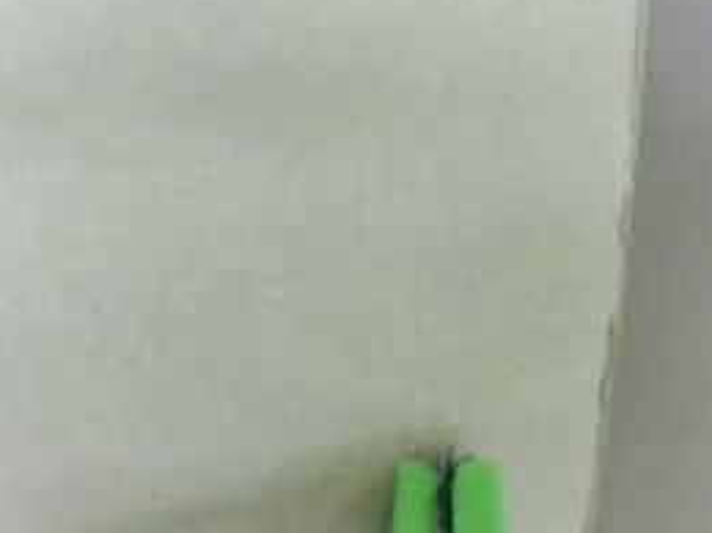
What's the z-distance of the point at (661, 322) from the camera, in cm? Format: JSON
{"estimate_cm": 21}
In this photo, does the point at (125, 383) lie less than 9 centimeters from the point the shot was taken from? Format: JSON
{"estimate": false}
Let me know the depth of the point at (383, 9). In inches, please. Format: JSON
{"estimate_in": 6}
